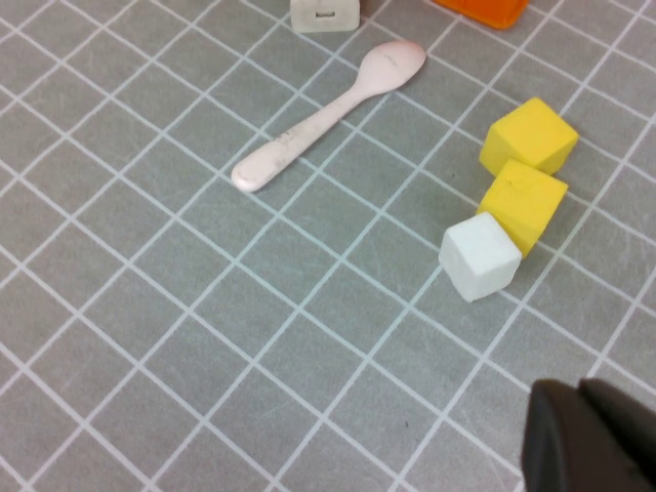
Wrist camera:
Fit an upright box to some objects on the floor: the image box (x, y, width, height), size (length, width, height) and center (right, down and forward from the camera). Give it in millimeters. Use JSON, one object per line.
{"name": "white cube", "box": [439, 212, 83, 90], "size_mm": [37, 31, 38], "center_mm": [83, 10, 350]}
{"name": "yellow cube", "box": [480, 97, 98, 78], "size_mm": [43, 41, 33], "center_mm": [121, -57, 383]}

